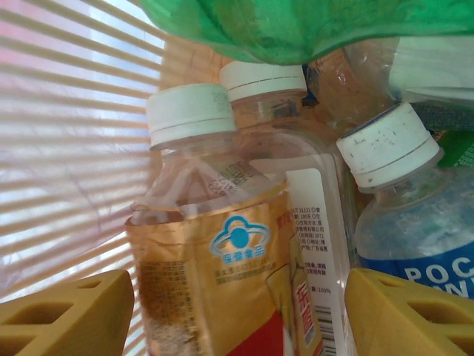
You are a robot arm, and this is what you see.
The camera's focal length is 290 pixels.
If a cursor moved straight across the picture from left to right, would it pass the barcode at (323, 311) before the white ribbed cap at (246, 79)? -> no
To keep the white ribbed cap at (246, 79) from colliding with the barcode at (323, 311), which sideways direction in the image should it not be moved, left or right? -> right
